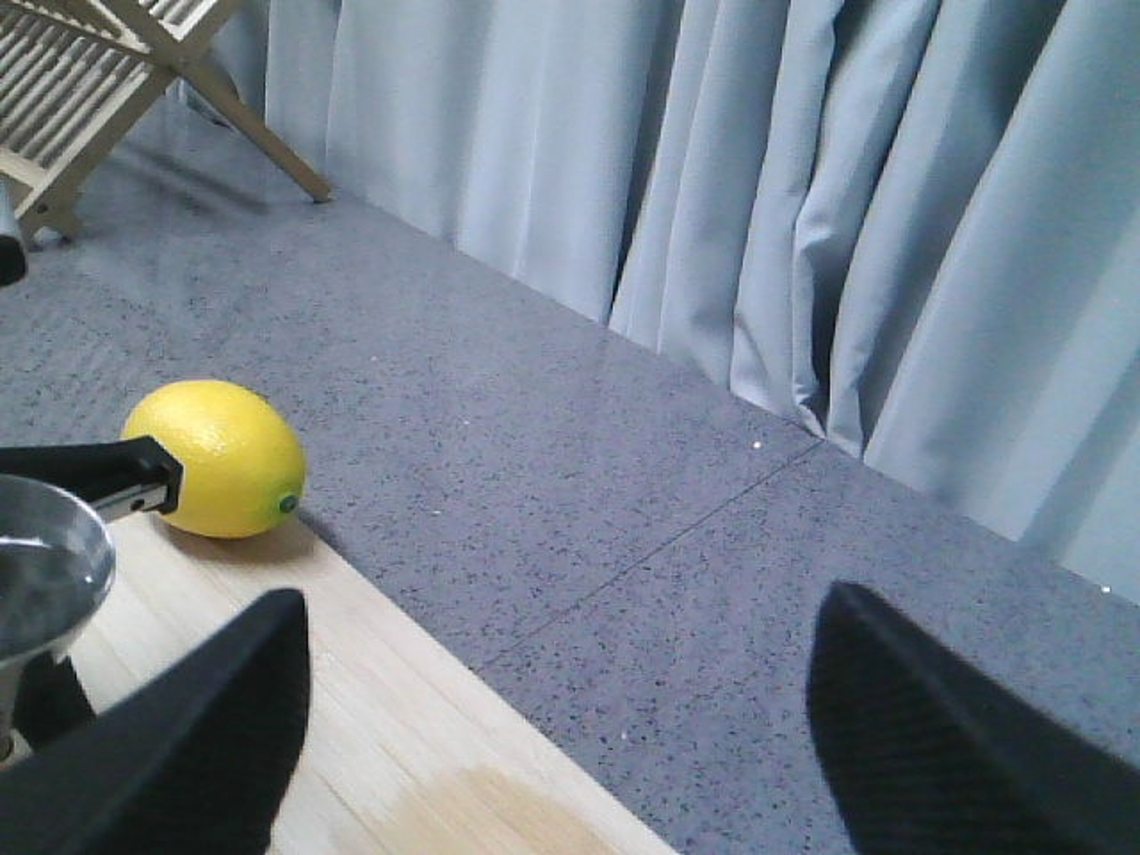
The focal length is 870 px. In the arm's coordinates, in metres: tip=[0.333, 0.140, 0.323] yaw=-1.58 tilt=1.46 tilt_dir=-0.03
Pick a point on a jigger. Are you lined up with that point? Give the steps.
Jigger: pixel (65, 497)
Where the gripper would land if lowered straight down: below the image
Gap right in the image ≈ -0.102 m
Gap up in the image ≈ 0.066 m
Image right, in the arm's axes = (cos(yaw), sin(yaw)) = (cos(-1.58), sin(-1.58)) = (-0.009, -1.000)
Image up, in the arm's axes = (-sin(yaw), cos(yaw)) = (1.000, -0.009)
Move = gap right · image right + gap up · image up = -0.102 · (-0.009, -1.000) + 0.066 · (1.000, -0.009) = (0.067, 0.101) m
New position = tip + move = (0.333, 0.140) + (0.067, 0.101) = (0.400, 0.241) m
Length of the move = √(0.067² + 0.101²) = 0.121 m
Lined up (within 0.02 m)? 0.121 ≥ 0.02, so no
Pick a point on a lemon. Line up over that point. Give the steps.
Lemon: pixel (239, 453)
Where the gripper would land if lowered straight down: below the image
Gap right in the image ≈ -0.119 m
Gap up in the image ≈ 0.223 m
Image right, in the arm's axes = (cos(yaw), sin(yaw)) = (cos(-1.58), sin(-1.58)) = (-0.009, -1.000)
Image up, in the arm's axes = (-sin(yaw), cos(yaw)) = (1.000, -0.009)
Move = gap right · image right + gap up · image up = -0.119 · (-0.009, -1.000) + 0.223 · (1.000, -0.009) = (0.224, 0.117) m
New position = tip + move = (0.333, 0.140) + (0.224, 0.117) = (0.557, 0.257) m
Length of the move = √(0.224² + 0.117²) = 0.253 m
Lined up to begin with (within 0.02 m)? 0.253 ≥ 0.02, so no
